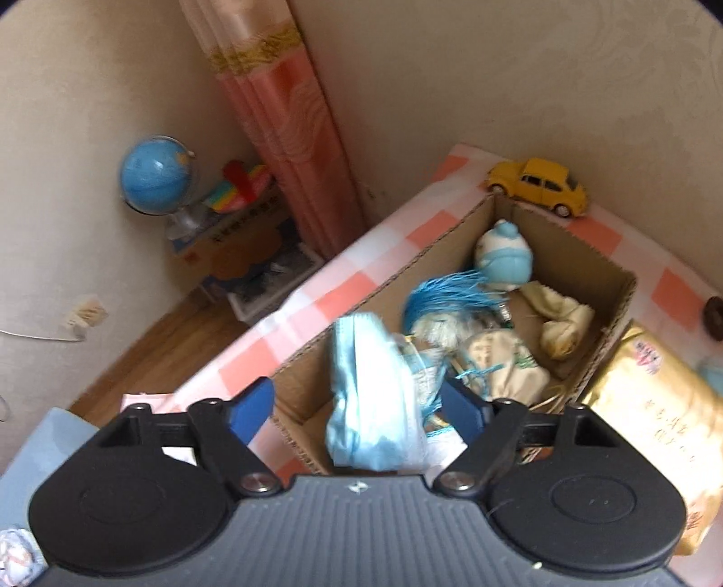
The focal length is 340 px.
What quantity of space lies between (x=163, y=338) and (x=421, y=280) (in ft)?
3.816

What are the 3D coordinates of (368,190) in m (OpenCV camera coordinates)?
(0.023, -0.263, 0.760)

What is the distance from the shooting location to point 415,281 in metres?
0.232

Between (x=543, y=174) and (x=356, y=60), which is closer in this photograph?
(x=543, y=174)

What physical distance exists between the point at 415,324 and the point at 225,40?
58.4cm

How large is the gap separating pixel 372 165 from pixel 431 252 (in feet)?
1.683

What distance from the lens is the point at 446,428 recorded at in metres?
0.177

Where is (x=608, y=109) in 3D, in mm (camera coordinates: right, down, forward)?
(237, -183, 211)

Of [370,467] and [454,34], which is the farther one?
[454,34]

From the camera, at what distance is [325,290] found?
12.47 inches

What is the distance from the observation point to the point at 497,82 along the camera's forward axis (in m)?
0.300

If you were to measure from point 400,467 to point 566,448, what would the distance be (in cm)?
10.4

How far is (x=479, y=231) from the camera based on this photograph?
247 millimetres

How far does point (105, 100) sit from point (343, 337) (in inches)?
37.88

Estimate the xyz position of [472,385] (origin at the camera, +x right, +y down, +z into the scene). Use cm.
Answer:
(7.1, 5.1, 19.5)

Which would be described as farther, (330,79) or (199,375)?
(330,79)

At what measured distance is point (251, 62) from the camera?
1.506 ft

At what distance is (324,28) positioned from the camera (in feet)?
1.457

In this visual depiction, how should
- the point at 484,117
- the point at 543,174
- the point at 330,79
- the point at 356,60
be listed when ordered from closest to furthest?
the point at 543,174 < the point at 484,117 < the point at 356,60 < the point at 330,79

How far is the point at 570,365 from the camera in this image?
0.203 m

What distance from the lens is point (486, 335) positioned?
0.695 ft

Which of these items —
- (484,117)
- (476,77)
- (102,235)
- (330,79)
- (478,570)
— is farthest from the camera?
(102,235)

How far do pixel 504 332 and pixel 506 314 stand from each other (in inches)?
1.15
